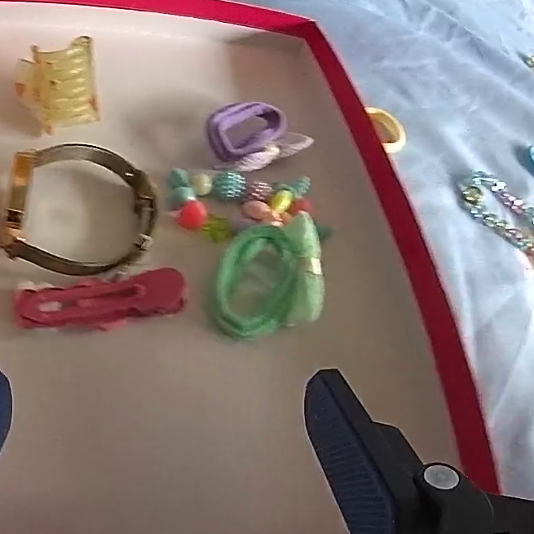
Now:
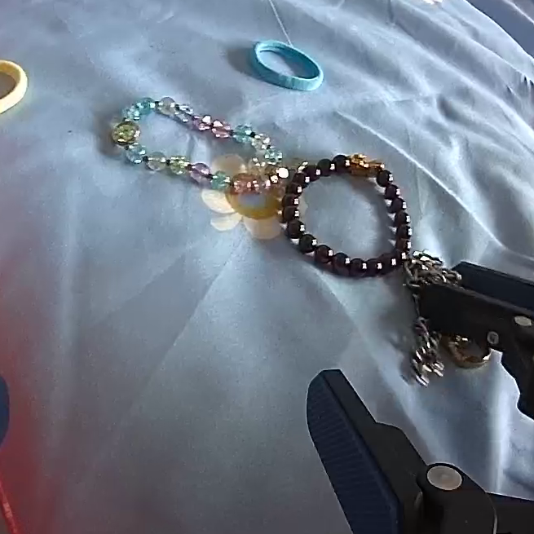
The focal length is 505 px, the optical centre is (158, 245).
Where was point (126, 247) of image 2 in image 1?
[488, 277]
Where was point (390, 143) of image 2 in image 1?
out of view
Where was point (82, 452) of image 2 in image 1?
[485, 407]
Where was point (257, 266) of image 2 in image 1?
out of view
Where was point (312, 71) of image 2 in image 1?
out of view
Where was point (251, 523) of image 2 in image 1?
out of view
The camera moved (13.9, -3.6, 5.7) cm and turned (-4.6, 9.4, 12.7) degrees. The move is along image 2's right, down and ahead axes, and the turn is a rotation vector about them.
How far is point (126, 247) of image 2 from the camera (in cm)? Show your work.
Same point in image 1: (488, 277)
Lens distortion: too large to triangulate
Depth ≈ 18.2 cm
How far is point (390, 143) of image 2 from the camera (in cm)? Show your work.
Same point in image 1: out of view, so can't triangulate
Depth ≈ 23.7 cm
